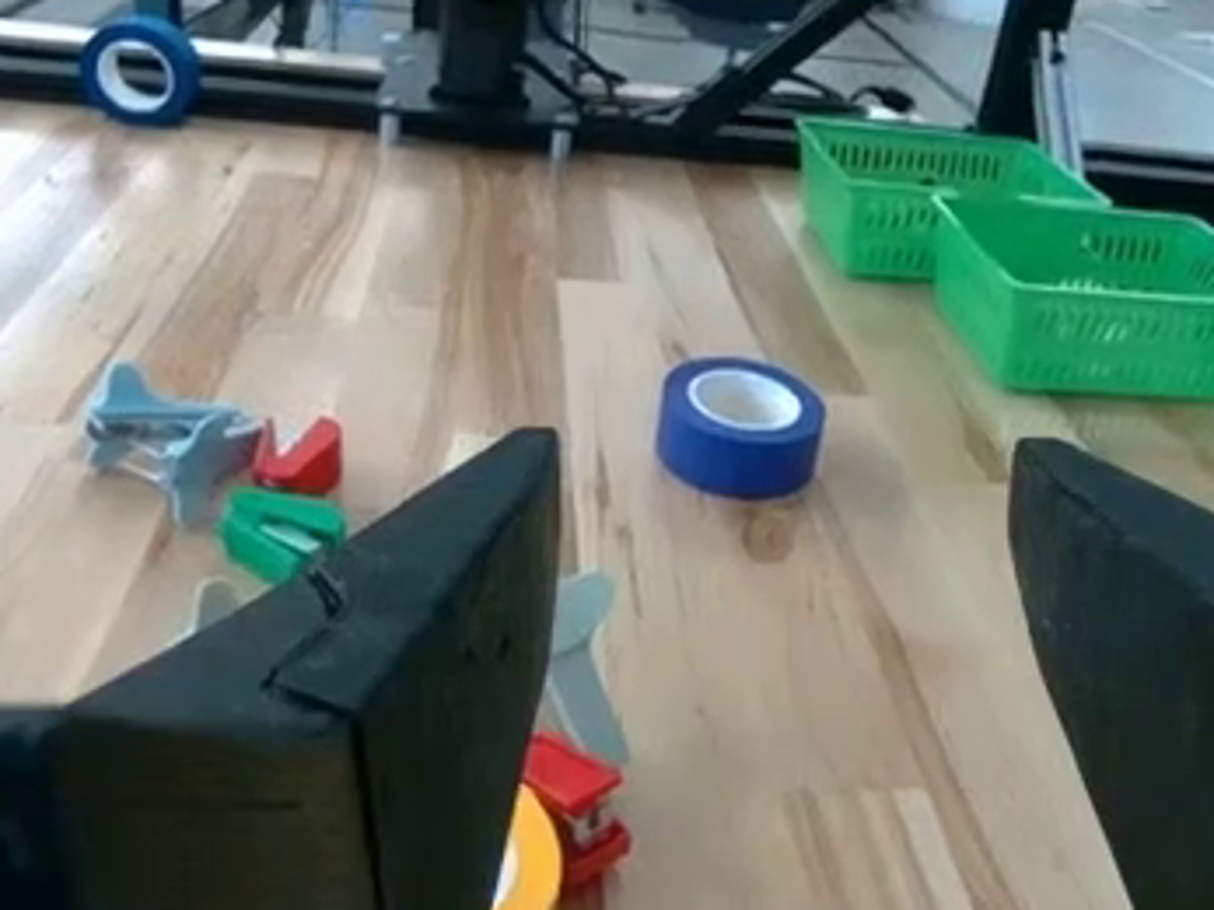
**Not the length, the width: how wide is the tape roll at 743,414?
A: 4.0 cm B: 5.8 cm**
B

